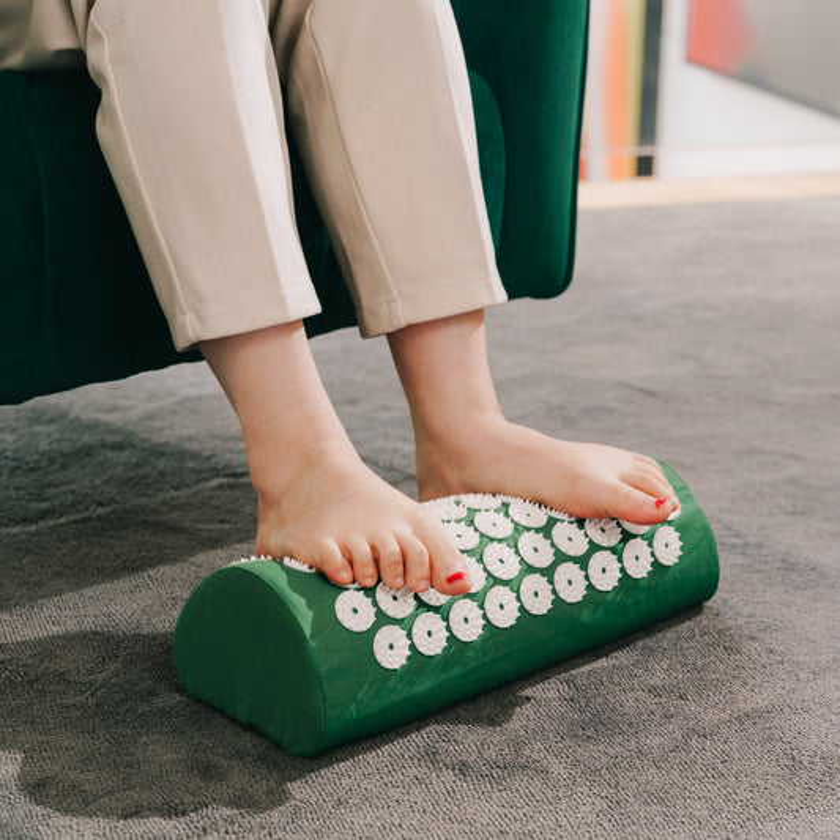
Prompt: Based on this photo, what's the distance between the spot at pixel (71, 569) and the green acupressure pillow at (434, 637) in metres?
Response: 0.45 m

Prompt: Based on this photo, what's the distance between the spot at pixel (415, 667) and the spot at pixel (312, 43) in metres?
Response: 0.54 m

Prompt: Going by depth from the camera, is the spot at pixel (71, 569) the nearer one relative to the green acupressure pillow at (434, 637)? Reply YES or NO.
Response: NO

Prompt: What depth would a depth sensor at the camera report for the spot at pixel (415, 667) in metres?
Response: 1.33 m

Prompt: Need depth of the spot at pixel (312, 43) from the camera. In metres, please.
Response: 1.52 m

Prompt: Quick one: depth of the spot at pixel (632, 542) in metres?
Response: 1.46 m

